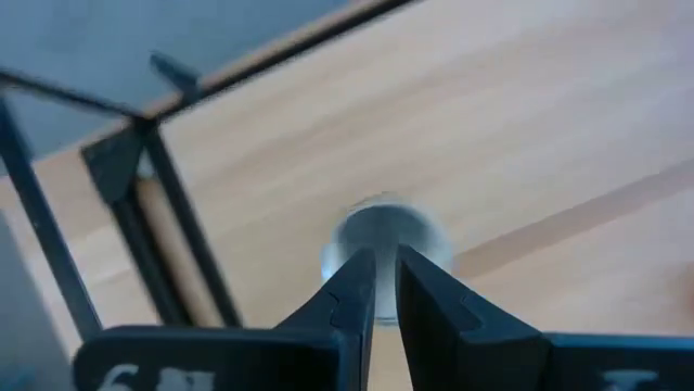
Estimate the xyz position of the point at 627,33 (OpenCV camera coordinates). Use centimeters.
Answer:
(21.0, -12.5, 26.3)

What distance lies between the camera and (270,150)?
28.6 centimetres

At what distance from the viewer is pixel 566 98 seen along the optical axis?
0.27 meters

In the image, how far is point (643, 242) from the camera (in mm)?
311

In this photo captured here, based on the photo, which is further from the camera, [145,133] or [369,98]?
[145,133]

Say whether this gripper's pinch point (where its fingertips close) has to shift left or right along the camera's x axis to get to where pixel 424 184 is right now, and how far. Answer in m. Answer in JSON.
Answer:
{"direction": "right", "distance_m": 0.049}

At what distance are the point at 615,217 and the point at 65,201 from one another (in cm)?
52.4

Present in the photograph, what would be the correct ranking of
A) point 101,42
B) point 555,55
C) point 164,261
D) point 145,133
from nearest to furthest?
point 555,55
point 145,133
point 164,261
point 101,42

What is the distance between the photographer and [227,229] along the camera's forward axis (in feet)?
0.96

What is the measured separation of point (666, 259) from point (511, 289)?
138 mm

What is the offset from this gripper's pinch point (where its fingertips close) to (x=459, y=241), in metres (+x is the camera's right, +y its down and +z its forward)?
(0.077, 0.015, 0.171)

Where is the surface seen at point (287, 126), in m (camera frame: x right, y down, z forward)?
(-0.050, -0.058, 0.284)

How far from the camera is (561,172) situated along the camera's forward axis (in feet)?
0.89

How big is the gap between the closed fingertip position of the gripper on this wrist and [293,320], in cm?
5.2

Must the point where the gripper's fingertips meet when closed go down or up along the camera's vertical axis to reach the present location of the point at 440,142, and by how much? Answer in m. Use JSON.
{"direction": "up", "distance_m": 0.063}

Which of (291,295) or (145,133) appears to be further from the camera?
(145,133)

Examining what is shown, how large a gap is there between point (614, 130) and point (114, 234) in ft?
1.49

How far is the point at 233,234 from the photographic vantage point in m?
0.29

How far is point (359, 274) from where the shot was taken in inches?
3.24

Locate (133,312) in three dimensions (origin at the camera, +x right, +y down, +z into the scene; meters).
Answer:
(-0.217, 0.113, 0.349)

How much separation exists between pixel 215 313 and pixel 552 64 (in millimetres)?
367

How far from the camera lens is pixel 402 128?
278mm

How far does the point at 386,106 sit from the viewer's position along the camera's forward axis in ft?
0.91

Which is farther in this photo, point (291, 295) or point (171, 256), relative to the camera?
point (171, 256)

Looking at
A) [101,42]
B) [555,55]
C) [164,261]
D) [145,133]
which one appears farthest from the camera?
[101,42]

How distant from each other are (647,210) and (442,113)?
0.688ft

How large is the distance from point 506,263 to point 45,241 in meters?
0.46
